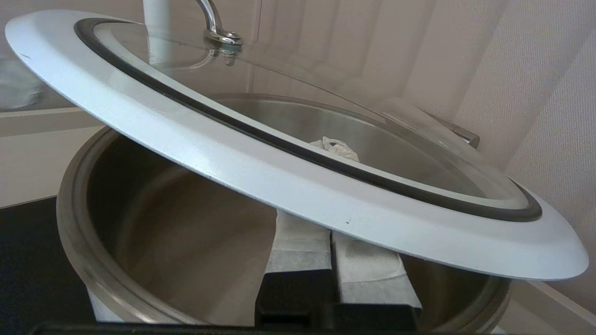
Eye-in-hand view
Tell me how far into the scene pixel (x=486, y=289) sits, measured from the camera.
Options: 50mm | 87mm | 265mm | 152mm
152mm
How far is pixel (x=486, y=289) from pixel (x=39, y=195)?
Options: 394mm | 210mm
394mm
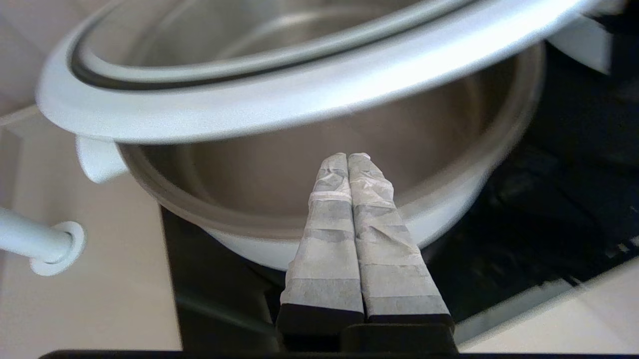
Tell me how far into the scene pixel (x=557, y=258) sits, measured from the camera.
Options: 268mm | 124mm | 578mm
268mm
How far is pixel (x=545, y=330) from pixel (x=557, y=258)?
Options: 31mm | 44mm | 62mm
62mm
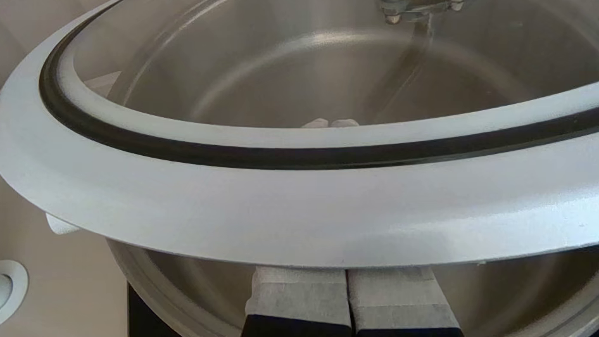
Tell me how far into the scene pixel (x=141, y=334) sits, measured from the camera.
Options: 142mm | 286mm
286mm
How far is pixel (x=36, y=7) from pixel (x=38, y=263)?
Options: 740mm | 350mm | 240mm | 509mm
240mm
